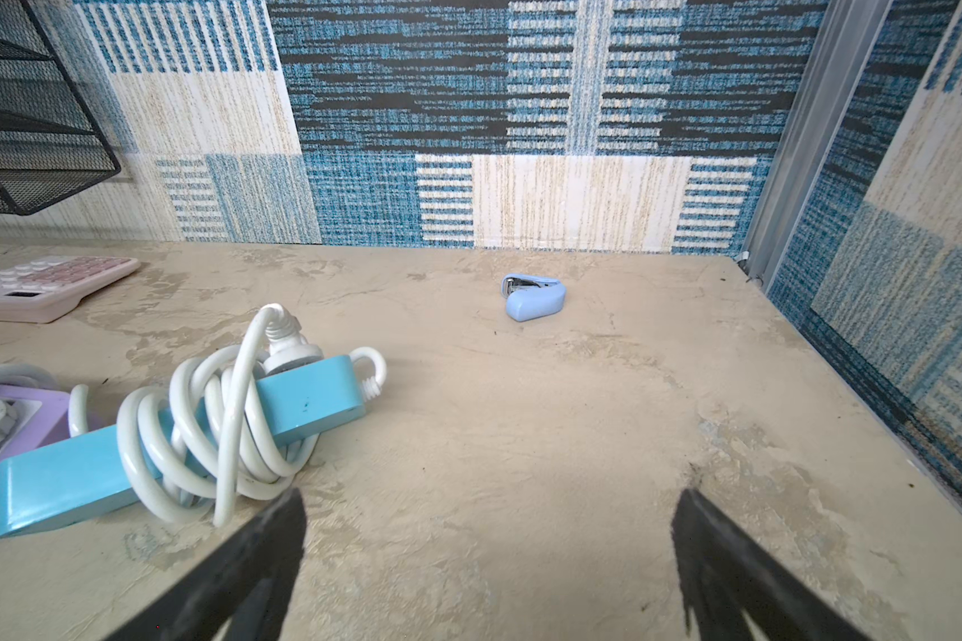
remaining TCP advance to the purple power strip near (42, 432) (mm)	97
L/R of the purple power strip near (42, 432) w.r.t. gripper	left
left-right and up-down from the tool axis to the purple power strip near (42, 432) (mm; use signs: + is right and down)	-257, 71
